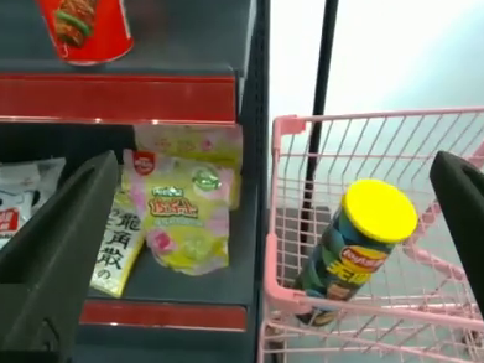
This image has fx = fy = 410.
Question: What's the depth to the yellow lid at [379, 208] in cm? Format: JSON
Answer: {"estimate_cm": 37.5}

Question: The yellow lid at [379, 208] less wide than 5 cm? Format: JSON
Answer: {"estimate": false}

